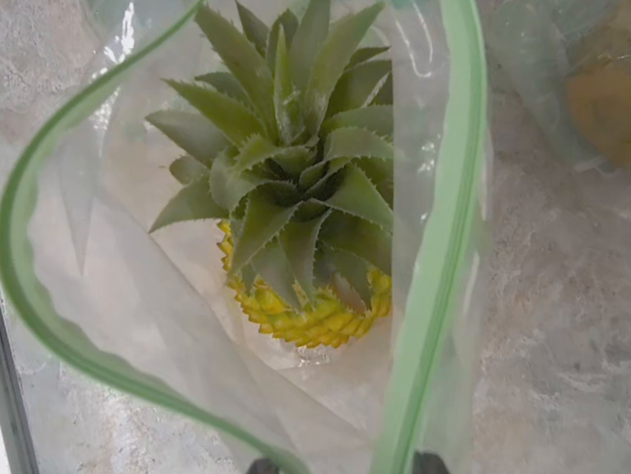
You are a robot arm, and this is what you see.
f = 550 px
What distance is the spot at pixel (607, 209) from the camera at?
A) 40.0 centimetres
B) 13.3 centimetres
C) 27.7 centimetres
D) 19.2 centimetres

A)

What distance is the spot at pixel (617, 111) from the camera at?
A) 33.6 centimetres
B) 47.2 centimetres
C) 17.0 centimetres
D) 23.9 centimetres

A)

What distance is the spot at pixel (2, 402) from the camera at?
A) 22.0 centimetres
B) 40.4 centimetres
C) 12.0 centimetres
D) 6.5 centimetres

B)

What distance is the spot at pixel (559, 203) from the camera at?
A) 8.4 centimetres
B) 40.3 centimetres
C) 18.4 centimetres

B)

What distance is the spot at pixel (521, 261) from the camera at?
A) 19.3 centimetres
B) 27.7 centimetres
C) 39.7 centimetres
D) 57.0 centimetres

C)

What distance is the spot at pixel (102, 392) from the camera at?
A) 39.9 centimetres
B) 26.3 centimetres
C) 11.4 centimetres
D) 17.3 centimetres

A)

